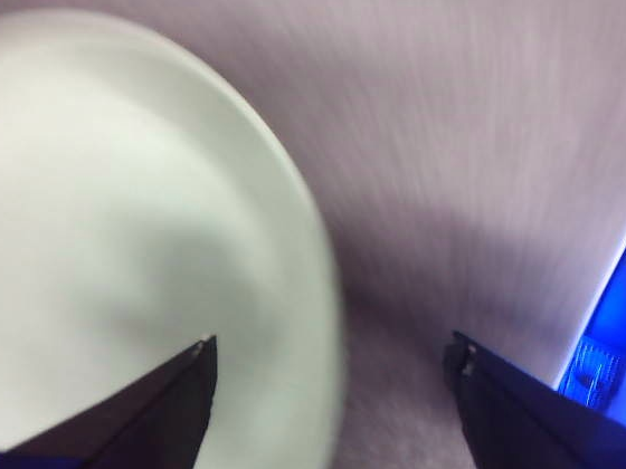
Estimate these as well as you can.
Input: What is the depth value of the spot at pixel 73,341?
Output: approximately 20.1cm
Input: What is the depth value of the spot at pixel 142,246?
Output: approximately 19.4cm
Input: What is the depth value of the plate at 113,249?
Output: approximately 19.7cm
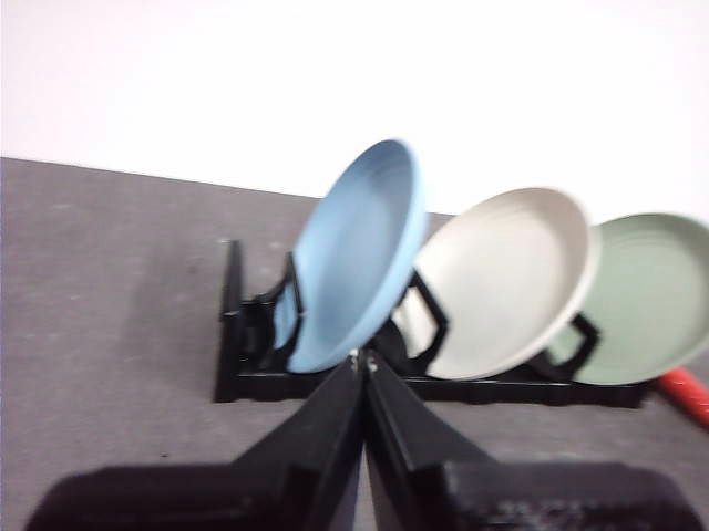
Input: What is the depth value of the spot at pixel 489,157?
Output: approximately 85.0cm
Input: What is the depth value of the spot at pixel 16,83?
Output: approximately 64.0cm
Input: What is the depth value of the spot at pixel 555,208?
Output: approximately 46.1cm
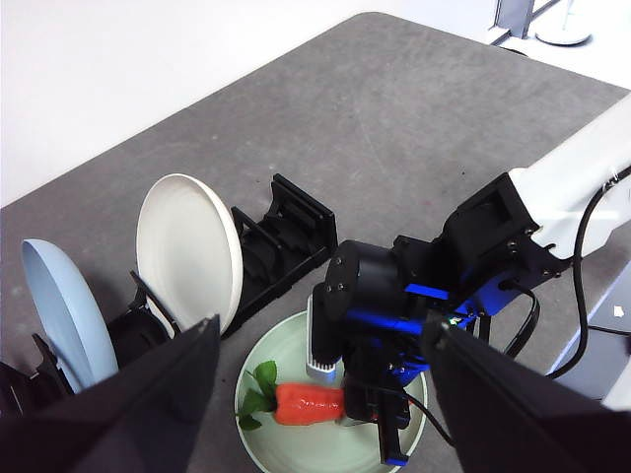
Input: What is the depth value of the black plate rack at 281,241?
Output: approximately 61.6cm
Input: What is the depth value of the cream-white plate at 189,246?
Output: approximately 53.8cm
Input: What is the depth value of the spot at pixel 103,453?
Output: approximately 7.3cm
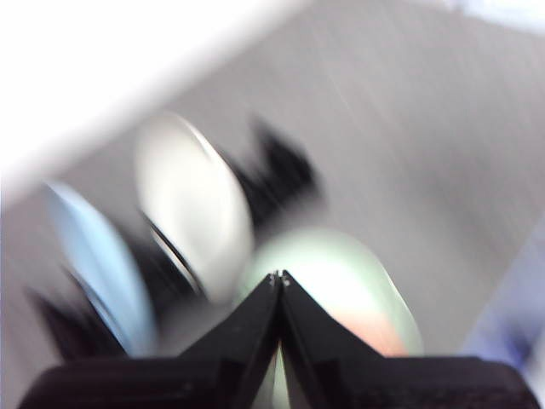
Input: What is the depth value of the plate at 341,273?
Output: approximately 51.4cm
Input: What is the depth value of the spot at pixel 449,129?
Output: approximately 63.7cm
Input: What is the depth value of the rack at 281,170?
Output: approximately 61.9cm
